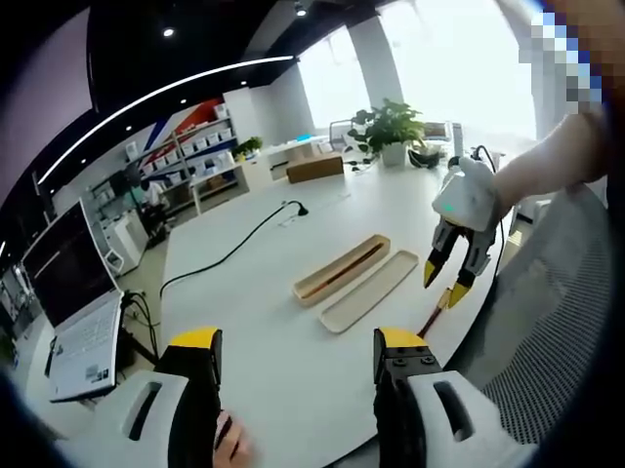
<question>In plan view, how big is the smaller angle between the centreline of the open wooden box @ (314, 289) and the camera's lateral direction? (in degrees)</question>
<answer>33</answer>
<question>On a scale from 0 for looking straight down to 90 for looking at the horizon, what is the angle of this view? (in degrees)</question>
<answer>60</answer>
